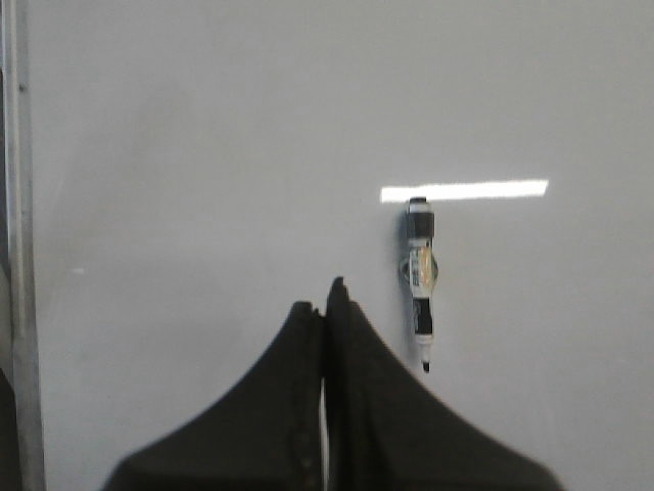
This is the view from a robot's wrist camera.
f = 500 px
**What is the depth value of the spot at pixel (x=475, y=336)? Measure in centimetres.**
40.8 cm from the camera.

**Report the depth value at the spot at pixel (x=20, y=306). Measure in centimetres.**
Estimated at 42.1 cm.

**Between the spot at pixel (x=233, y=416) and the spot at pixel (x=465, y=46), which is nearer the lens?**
Pretty sure it's the spot at pixel (x=233, y=416).

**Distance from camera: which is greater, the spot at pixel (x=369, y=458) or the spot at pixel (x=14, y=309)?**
The spot at pixel (x=14, y=309) is the more distant one.

